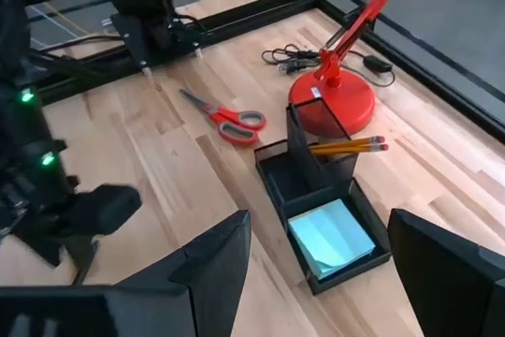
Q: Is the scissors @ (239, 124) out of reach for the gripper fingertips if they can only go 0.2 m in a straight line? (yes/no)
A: Yes
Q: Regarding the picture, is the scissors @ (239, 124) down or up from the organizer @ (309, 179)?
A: Up
